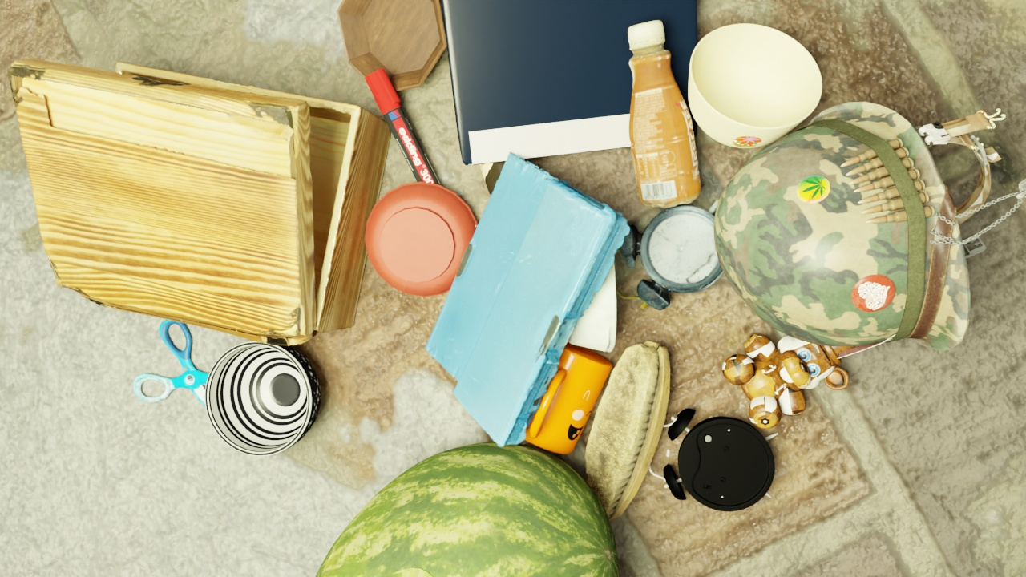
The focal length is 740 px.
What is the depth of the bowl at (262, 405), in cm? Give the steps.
Edge pixels: (204, 398), (320, 398)
Actual span: about 12.4 cm
Span in pixels = 320 - 204 = 116 px
Depth = focal length * actual span / span in pixels = 740 * 12.4 / 116 = 79.1 cm
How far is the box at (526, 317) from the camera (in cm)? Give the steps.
Edge pixels: (573, 188), (461, 405)
Actual span: about 22.8 cm
Span in pixels = sqrt((573 - 461)^2 + (405 - 188)^2) = 244 px
Depth = focal length * actual span / span in pixels = 740 * 22.8 / 244 = 69.1 cm
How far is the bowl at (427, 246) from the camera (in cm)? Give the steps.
Edge pixels: (420, 182), (420, 296)
Actual span: about 11.8 cm
Span in pixels = 296 - 182 = 114 px
Depth = focal length * actual span / span in pixels = 740 * 11.8 / 114 = 76.6 cm
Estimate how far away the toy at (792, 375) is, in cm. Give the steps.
Edge pixels: (748, 412), (840, 360)
Actual span: about 10.0 cm
Span in pixels = sqrt((840 - 748)^2 + (412 - 360)^2) = 106 px
Depth = focal length * actual span / span in pixels = 740 * 10.0 / 106 = 69.8 cm
